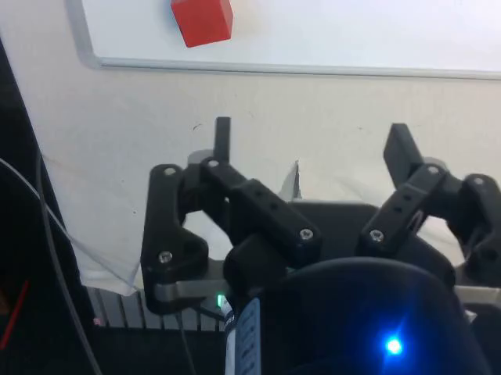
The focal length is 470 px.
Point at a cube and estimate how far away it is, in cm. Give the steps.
Position in the image: (202, 20)
Endpoints: (177, 23), (232, 23)
Size in pixels = 232 - 177 = 55 px
Actual size ≈ 5.7 cm
Distance from the camera = focal length × actual size / size in pixels = 470 × 5.7 / 55 = 48.7 cm
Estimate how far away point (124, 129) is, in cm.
66.2
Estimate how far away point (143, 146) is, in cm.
68.4
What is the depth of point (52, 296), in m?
1.202
